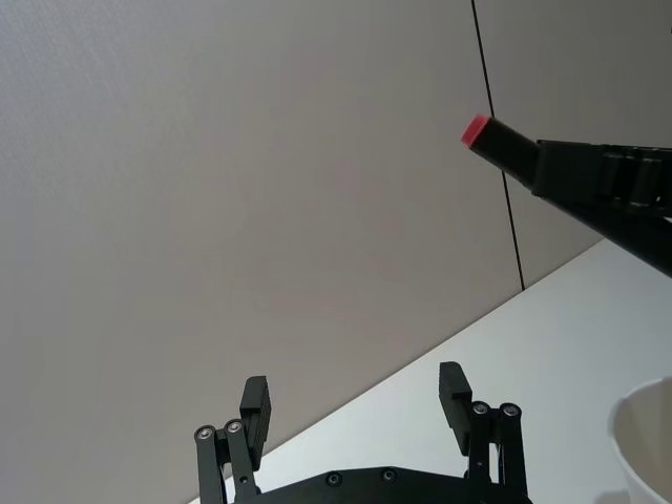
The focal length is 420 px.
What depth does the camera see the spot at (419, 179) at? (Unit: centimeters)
43.3 centimeters.
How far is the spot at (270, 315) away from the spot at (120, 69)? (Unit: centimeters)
22.9 centimeters.
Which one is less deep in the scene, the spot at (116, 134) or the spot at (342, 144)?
The spot at (116, 134).
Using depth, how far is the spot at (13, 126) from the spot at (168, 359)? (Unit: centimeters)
20.3 centimeters.
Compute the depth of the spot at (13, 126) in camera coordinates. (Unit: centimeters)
27.6 centimeters.
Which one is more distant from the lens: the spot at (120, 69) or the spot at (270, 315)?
The spot at (270, 315).
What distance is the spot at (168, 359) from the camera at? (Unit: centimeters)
34.3 centimeters.
